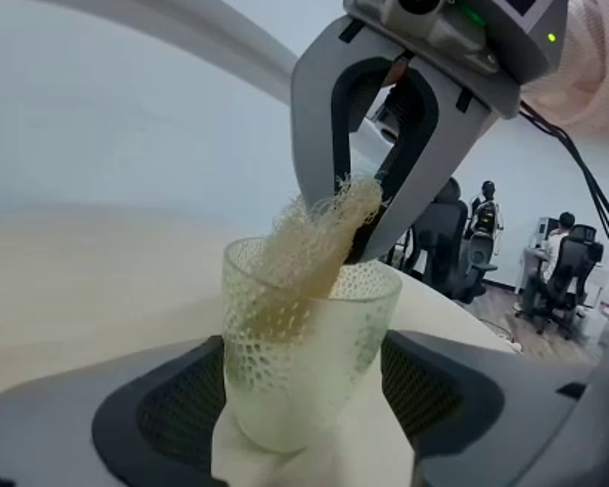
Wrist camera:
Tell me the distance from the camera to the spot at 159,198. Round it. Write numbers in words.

sixty-six centimetres

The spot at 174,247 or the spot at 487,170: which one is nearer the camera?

the spot at 174,247

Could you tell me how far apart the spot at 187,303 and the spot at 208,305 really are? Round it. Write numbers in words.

two centimetres

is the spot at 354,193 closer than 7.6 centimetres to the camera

no

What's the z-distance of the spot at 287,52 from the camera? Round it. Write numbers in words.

seventy-two centimetres

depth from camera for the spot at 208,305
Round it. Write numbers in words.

twenty-two centimetres

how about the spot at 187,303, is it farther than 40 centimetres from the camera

no

